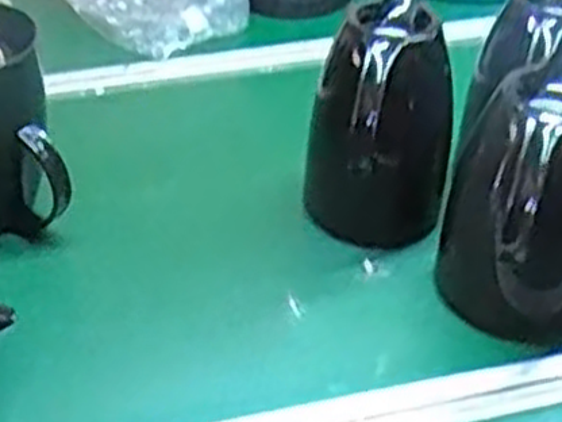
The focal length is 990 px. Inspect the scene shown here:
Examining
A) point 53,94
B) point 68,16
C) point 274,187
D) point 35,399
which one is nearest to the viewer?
point 35,399

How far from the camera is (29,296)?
0.848 m

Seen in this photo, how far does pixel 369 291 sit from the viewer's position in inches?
34.35

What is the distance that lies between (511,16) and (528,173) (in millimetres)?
249

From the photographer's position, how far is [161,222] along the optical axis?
36.67 inches

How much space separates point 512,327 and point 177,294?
28.1 cm

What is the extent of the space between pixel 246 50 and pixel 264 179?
0.926 feet

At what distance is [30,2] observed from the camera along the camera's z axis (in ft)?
4.071

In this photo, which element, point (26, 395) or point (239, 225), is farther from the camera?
point (239, 225)

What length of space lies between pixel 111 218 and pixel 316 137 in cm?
20.8

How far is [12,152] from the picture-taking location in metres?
0.863

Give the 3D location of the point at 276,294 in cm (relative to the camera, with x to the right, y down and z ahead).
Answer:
(-0.4, 7.2, 86.9)

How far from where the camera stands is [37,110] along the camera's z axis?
2.863 ft

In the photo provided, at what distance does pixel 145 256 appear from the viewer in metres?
0.898

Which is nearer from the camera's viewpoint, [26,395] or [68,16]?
[26,395]

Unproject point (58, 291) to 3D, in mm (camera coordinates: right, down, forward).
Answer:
(-195, 71, 860)

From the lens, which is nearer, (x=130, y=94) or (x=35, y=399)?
(x=35, y=399)

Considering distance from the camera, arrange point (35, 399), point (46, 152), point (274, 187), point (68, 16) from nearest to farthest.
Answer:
point (35, 399) → point (46, 152) → point (274, 187) → point (68, 16)

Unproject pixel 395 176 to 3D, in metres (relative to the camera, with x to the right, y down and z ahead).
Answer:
(0.099, -0.030, 0.872)

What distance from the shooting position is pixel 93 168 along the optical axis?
966mm

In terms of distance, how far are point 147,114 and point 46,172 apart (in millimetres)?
241

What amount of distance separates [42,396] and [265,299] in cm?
21.1

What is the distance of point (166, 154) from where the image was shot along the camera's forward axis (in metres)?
1.015
